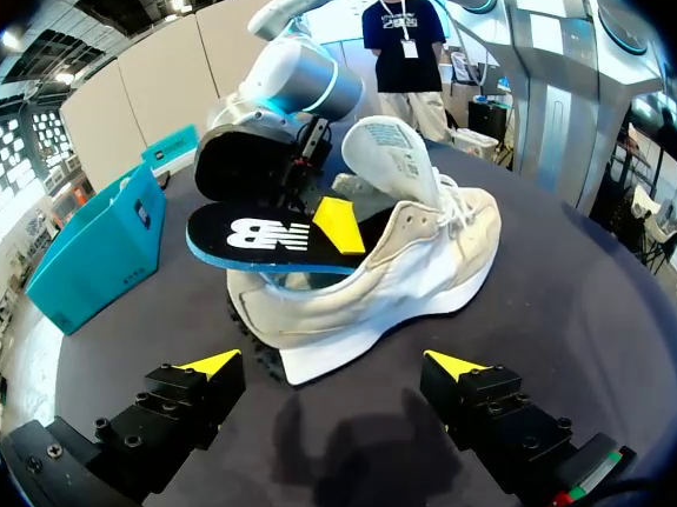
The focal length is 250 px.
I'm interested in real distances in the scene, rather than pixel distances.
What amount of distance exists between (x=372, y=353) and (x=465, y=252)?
11.6 centimetres

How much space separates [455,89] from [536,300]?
2.960m

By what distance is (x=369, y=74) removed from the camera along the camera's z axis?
1.883m

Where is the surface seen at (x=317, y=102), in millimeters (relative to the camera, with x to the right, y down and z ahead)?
(-23, -169, 242)

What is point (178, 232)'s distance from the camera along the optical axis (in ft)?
1.356

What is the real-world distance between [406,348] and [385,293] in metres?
0.065

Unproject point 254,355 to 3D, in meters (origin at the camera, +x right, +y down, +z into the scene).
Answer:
(-0.078, 0.096, 0.210)

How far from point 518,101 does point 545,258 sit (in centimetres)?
61.3

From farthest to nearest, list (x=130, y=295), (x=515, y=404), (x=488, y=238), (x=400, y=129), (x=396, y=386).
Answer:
1. (x=130, y=295)
2. (x=488, y=238)
3. (x=396, y=386)
4. (x=400, y=129)
5. (x=515, y=404)

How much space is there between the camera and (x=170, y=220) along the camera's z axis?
46.4 centimetres

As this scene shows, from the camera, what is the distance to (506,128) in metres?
1.834

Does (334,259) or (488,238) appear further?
(488,238)

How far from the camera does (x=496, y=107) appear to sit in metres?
1.716

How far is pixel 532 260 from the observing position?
0.231m

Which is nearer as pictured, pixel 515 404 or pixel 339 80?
pixel 515 404

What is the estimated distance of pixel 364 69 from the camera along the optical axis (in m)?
1.833

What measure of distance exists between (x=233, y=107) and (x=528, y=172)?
2.635 feet

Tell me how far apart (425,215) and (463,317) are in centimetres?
11.2

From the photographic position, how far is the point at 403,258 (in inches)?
6.36

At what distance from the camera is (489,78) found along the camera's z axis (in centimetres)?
174.9

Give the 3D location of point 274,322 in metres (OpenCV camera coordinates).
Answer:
(-0.043, 0.047, 0.160)

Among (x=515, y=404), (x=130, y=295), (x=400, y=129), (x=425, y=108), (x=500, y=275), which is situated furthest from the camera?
(x=425, y=108)

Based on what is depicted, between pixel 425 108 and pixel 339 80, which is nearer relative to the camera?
pixel 339 80
